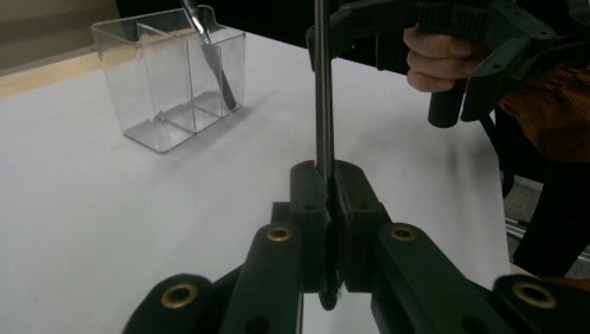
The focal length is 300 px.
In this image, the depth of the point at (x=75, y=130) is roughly 28.9 centimeters.
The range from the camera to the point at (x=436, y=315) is 4.9 centimeters.
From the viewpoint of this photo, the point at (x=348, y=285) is 8.0 centimeters away.
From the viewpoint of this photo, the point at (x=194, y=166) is 27.2 centimeters away.
